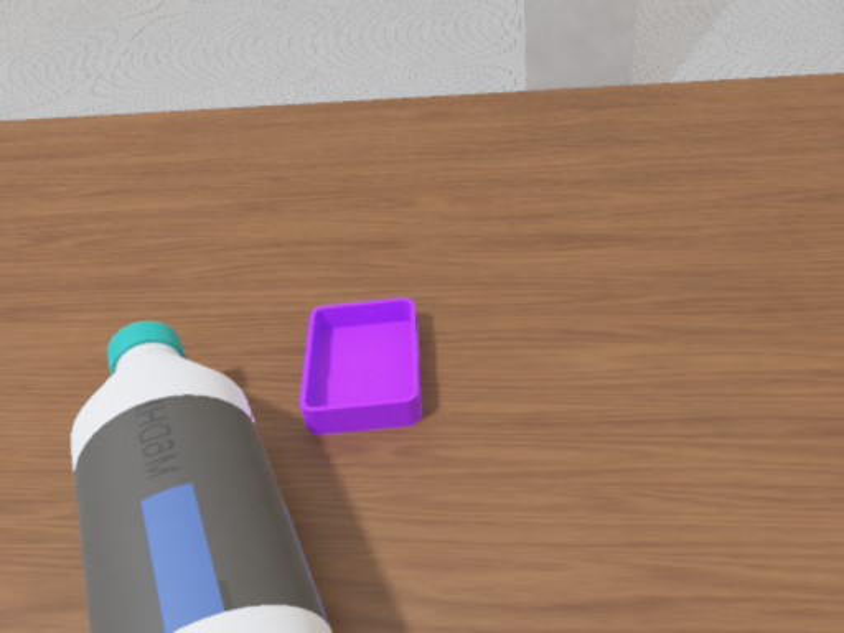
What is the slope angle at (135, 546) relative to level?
18°
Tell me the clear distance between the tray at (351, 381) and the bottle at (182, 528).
0.023 metres
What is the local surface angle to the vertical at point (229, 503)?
57°
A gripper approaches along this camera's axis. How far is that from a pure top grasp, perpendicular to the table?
49°
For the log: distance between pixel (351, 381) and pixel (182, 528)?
0.134 metres
